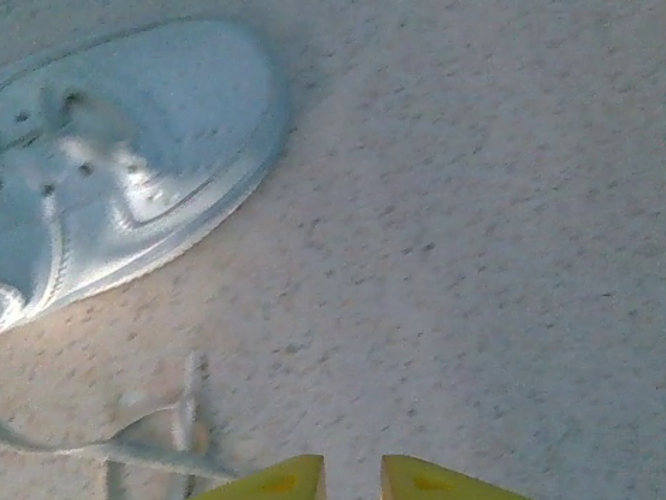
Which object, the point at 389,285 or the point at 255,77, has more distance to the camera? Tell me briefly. That's the point at 389,285.
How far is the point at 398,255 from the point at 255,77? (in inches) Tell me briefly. Looks like 4.2 in.
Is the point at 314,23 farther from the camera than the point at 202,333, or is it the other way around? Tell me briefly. The point at 314,23 is further away.
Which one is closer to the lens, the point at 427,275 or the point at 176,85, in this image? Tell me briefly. The point at 176,85 is in front.
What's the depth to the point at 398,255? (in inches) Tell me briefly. The camera is 10.6 in from the point at 398,255.
